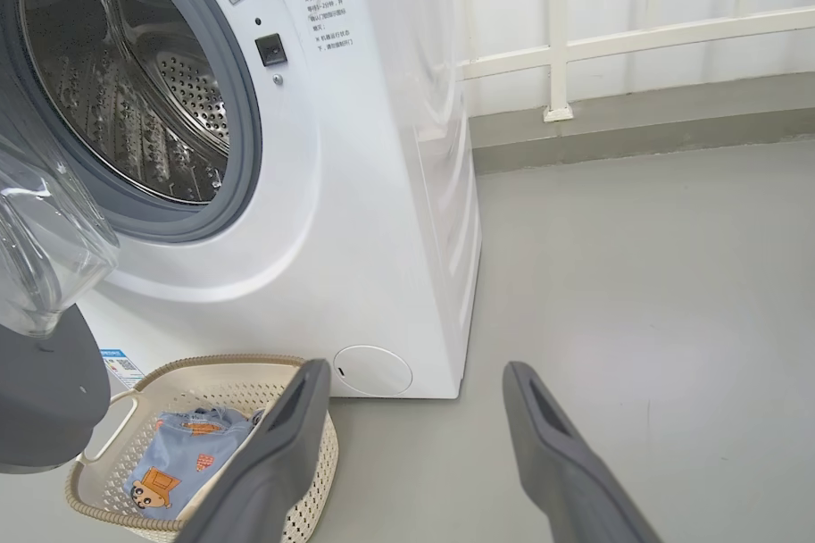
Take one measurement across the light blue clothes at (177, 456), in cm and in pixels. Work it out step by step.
Physical size ≈ 15.4 cm
Edge pixels: (136, 506), (219, 407)
Apparent size = √((219 - 136)² + (506 - 407)²) = 129 px
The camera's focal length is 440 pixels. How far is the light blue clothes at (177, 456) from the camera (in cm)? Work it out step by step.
Distance = focal length · physical size / apparent size = 440 · 15.4 / 129 = 52.5 cm
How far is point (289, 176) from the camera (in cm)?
43.9
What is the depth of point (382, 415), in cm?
64.7
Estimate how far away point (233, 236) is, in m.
0.51
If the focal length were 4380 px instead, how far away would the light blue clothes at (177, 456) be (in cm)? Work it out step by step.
Distance = focal length · physical size / apparent size = 4380 · 15.4 / 129 = 522.9 cm
